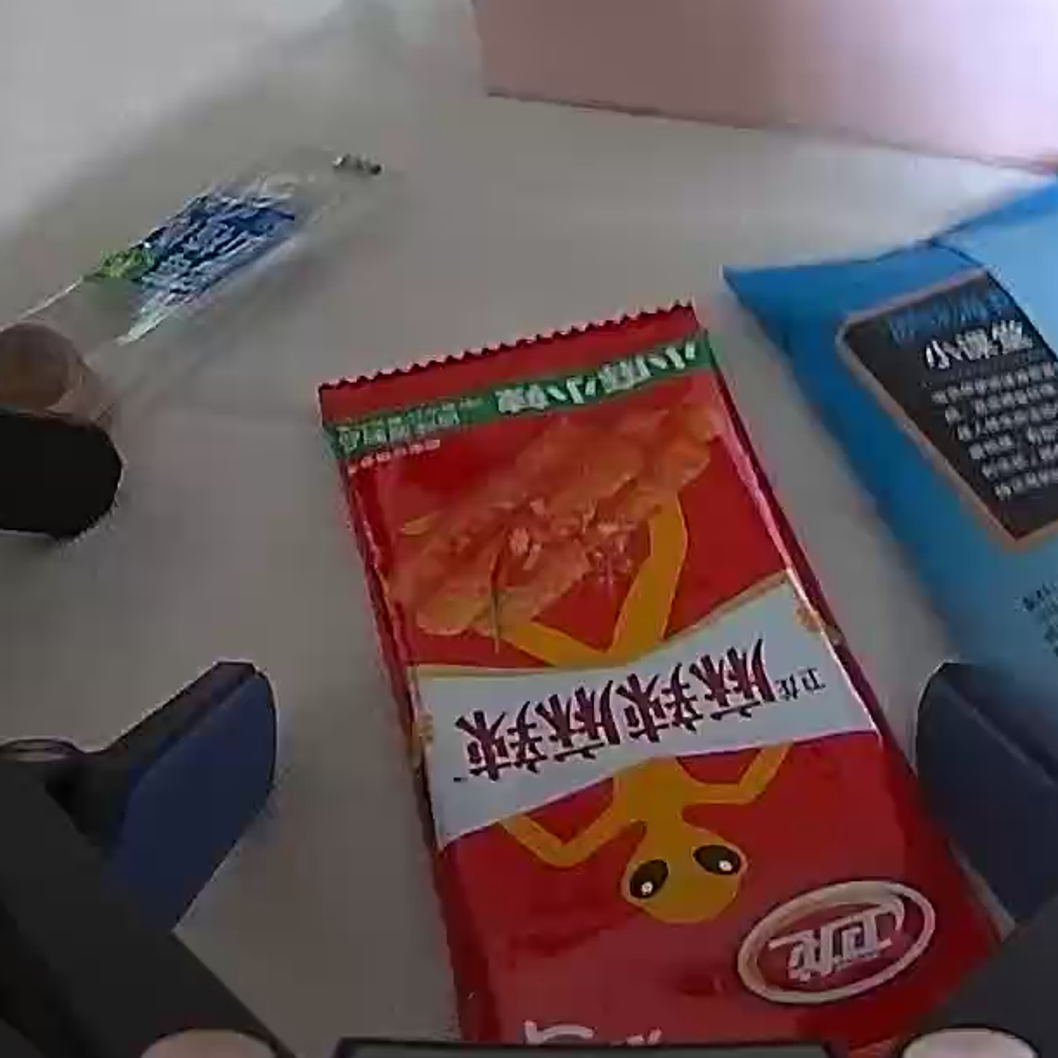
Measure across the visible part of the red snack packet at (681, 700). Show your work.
Physical size ≈ 5.5 cm
Endpoints: (415, 761), (856, 661)
Size in pixels = √((856 - 415)² + (761 - 661)²) = 452 px
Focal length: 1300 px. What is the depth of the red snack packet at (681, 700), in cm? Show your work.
Depth = focal length × physical size / size in pixels = 1300 × 5.5 / 452 = 15.8 cm
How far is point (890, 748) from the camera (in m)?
0.15
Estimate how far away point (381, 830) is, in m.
0.15
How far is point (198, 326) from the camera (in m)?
0.23
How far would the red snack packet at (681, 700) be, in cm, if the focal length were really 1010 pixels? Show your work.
Depth = focal length × physical size / size in pixels = 1010 × 5.5 / 452 = 12.3 cm
